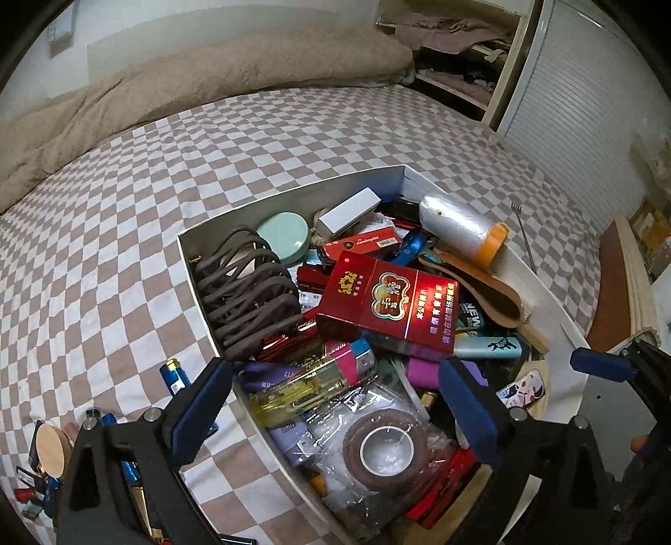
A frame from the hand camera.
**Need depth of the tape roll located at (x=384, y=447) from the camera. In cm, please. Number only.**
11.7

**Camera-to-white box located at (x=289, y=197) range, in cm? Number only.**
22.0

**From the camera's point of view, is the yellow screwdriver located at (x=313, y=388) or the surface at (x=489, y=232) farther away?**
surface at (x=489, y=232)

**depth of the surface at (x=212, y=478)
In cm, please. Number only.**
16.3

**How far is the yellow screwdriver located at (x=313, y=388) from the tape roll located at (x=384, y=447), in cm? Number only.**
5.5

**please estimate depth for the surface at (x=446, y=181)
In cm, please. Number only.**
47.5

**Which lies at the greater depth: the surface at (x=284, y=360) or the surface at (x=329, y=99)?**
surface at (x=329, y=99)

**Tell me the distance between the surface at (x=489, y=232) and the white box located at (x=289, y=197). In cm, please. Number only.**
18.3

